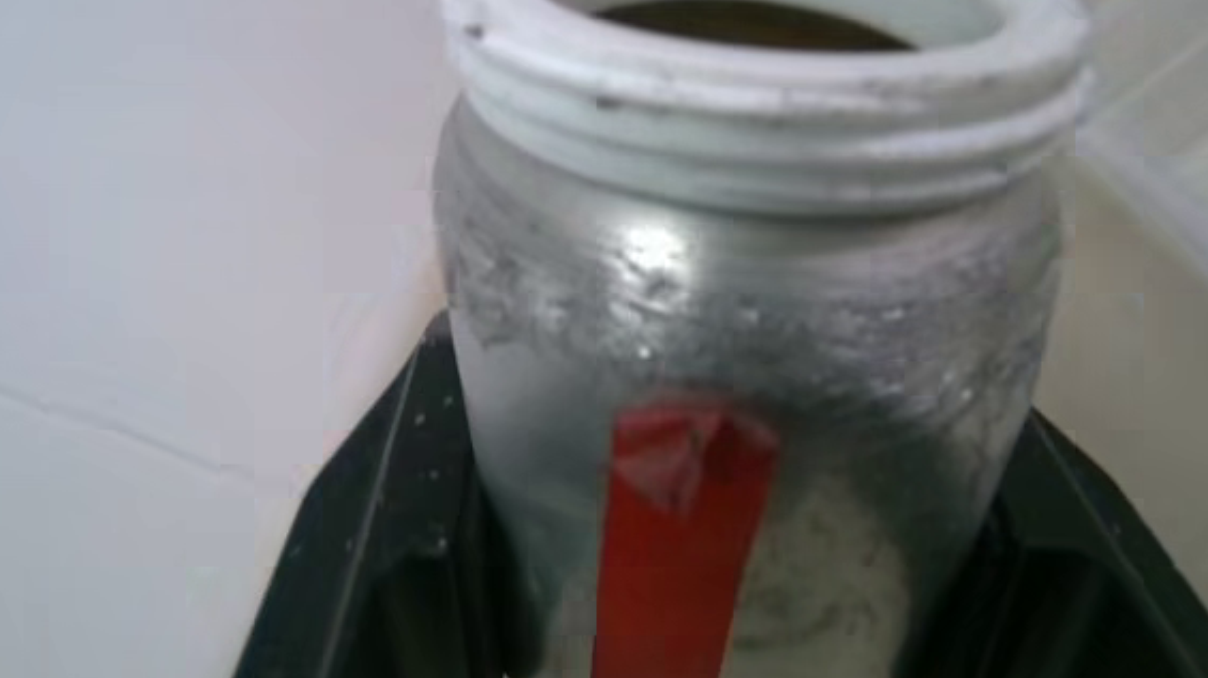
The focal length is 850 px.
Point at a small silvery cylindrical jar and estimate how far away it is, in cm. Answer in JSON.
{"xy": [736, 253], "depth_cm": 5.2}
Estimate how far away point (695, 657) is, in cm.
6.2
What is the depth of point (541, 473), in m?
0.059
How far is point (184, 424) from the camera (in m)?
0.532
